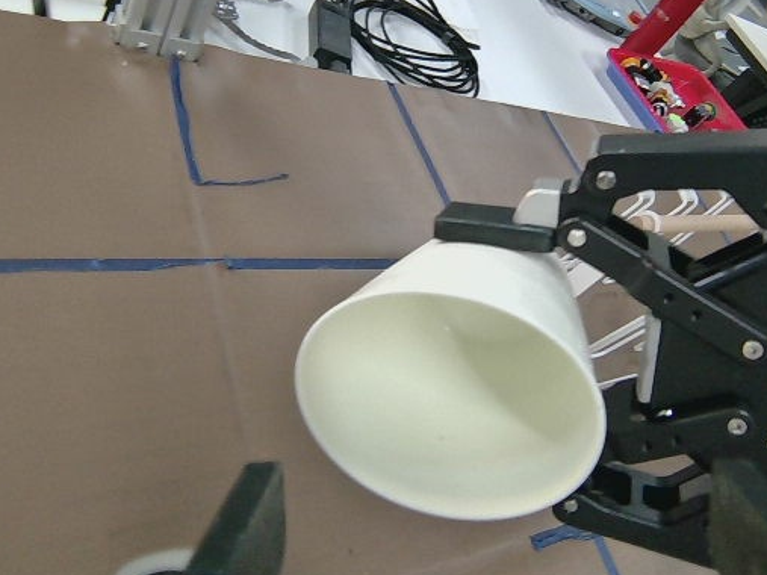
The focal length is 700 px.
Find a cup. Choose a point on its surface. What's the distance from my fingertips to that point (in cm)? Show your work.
Where the fingertips would meet: pixel (504, 475), depth ~ 16.0 cm
Cup: pixel (448, 391), depth ~ 25.9 cm
Forward = object depth - fingertip depth = 25.9 - 16.0 = 9.9 cm
Right of the fingertips ~ -1.3 cm
Down from the fingertips ~ 0.4 cm
Straight-line distance = sqrt(forward**2 + right**2 + down**2) = sqrt(9.9**2 + (-1.3)**2 + 0.4**2) = 10.0 cm
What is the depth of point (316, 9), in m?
0.767
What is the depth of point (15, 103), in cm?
47.7
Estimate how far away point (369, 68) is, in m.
0.753
